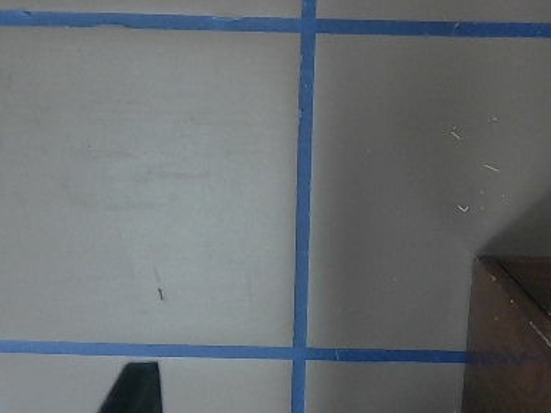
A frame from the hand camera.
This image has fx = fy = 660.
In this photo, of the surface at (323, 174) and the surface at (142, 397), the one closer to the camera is the surface at (142, 397).
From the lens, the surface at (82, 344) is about 50.2 centimetres away.
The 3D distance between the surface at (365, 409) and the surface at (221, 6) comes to 31.1 centimetres.
